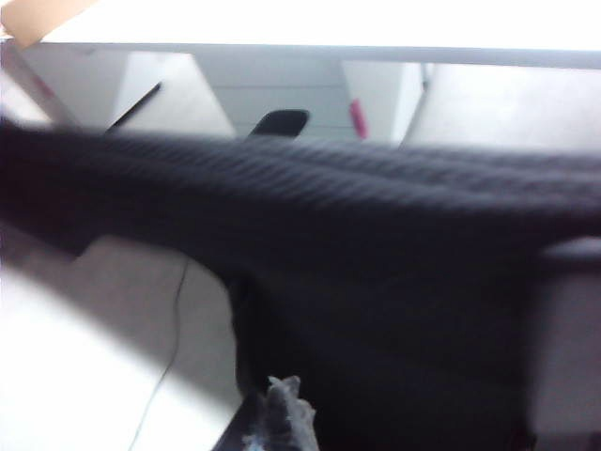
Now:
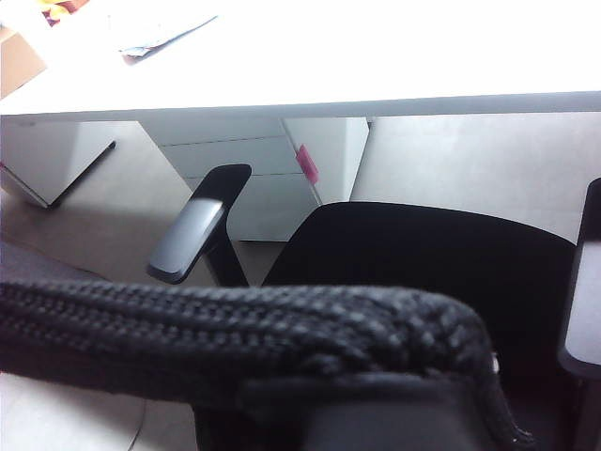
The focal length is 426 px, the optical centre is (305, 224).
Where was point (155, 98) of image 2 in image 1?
[221, 30]
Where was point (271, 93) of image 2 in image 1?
[346, 32]
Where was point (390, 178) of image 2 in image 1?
[440, 143]
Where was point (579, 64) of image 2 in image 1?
out of view
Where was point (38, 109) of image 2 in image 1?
[100, 35]
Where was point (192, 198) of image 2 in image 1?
[249, 139]
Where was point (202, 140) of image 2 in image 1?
[255, 84]
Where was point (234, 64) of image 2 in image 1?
out of view
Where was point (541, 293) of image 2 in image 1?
out of view
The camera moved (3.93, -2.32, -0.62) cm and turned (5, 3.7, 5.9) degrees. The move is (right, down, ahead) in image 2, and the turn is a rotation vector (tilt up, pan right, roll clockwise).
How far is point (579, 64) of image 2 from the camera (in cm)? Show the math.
Match in image 1: out of view, so can't triangulate
Depth by eye ≈ 42.0 cm
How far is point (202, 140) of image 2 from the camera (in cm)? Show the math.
Match in image 1: (255, 84)
Lens distortion: small
Without the rotation = (255, 84) rotated by (-5, -3.7, -5.9) degrees = (216, 130)
Parallax in x = 216 - 202 = 14 px
Pixels from centre = 216 - 305 = -89 px
Depth = (focal length × move right - pixels from centre × move ahead) / parallax = (426 × 3.93 - (-89) × (-0.62)) / 14 = (1674.18 - 55.18) / 14 = 1619 / 14 = 115.6 cm
